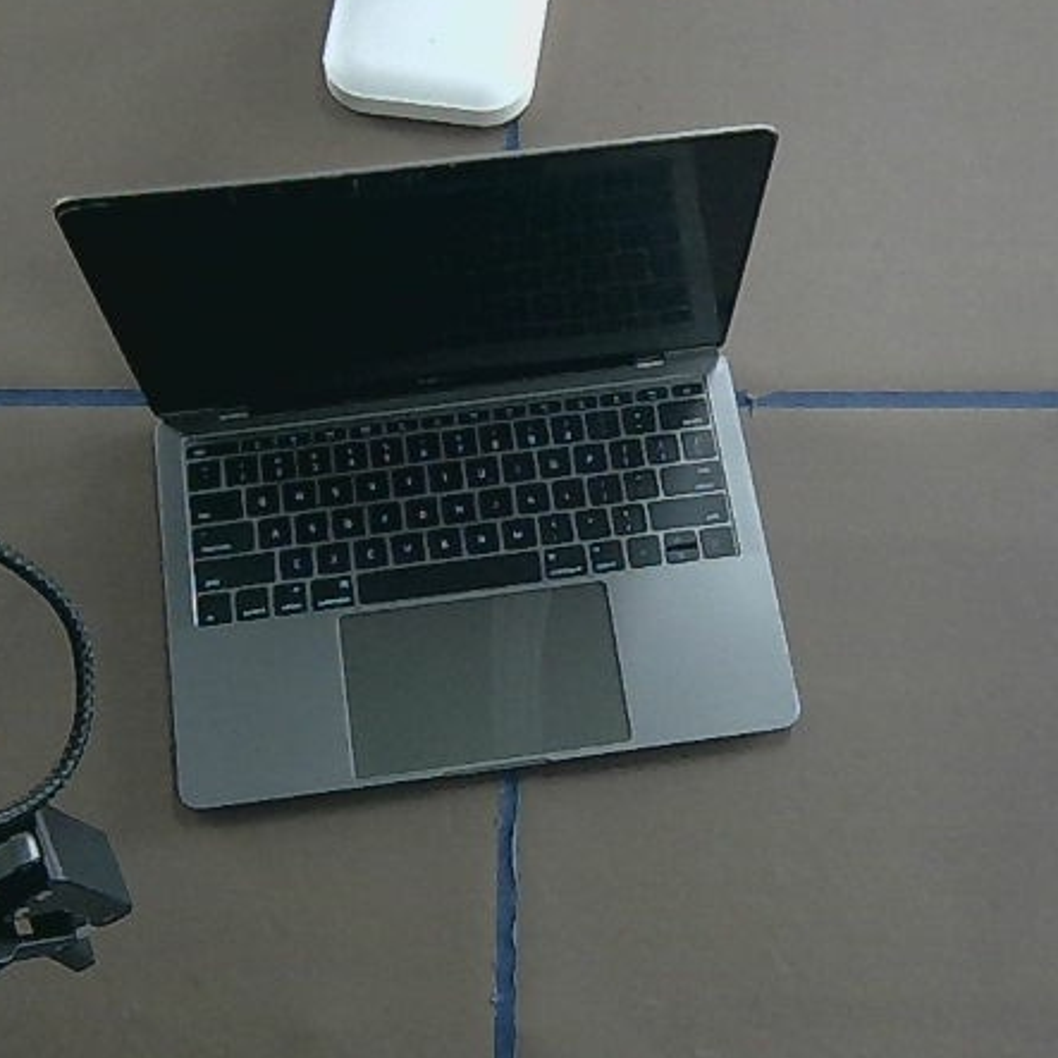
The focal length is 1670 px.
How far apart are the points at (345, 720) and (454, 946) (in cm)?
12.3
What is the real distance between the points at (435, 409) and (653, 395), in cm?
11.6
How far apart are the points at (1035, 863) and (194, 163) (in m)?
0.592
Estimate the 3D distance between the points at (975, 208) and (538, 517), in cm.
31.2
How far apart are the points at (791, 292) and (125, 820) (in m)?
0.454
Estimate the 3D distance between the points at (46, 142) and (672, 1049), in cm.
60.8
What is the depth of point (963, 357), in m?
0.906
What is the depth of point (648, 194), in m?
0.929
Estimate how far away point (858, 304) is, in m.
0.925
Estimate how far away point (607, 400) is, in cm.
89.0
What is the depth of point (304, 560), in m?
0.855
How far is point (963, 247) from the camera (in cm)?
93.5
